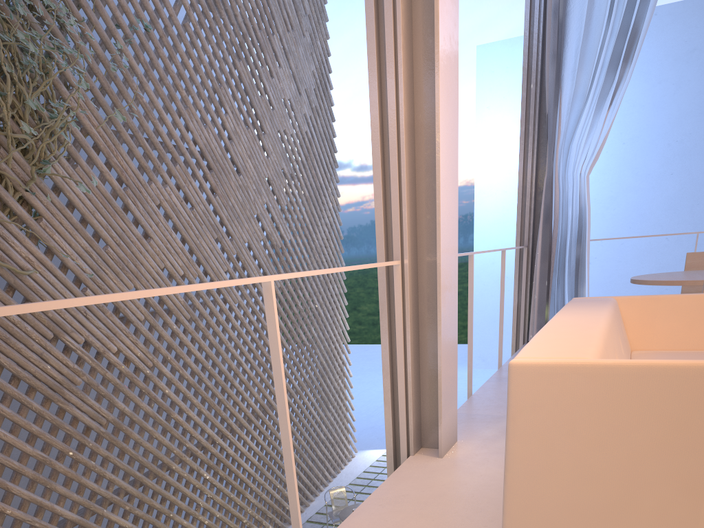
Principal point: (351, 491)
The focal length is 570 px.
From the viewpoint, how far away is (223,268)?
10.8 feet

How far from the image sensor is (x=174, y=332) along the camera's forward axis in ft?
9.54

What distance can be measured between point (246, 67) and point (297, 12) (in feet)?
3.47

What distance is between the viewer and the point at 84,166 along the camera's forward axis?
2.28 m

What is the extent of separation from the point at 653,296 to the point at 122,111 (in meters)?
2.32

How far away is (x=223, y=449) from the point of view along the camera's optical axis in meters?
3.43

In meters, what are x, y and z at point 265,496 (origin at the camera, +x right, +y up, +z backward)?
(-0.61, -0.04, -3.94)

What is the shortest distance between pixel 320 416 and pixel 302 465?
68 cm

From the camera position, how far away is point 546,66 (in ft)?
7.94

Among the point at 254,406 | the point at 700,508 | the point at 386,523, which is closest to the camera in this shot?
the point at 700,508

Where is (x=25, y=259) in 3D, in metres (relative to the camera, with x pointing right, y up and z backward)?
(-1.19, 0.84, -2.06)

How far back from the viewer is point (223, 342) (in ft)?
11.0

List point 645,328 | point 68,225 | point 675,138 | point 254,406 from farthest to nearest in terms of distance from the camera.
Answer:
point 675,138, point 254,406, point 68,225, point 645,328

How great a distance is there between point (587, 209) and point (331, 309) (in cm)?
253

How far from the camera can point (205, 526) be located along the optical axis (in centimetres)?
449

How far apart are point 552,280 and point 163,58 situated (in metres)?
2.16

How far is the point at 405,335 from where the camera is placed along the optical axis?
1.41 m

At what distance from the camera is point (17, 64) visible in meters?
1.93

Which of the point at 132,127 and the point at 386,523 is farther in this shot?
the point at 132,127

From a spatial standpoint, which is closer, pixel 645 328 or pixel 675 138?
pixel 645 328

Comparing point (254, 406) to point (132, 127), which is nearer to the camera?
point (132, 127)

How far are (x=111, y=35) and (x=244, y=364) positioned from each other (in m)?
1.65

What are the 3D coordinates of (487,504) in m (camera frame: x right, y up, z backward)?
(0.29, -0.03, -1.20)
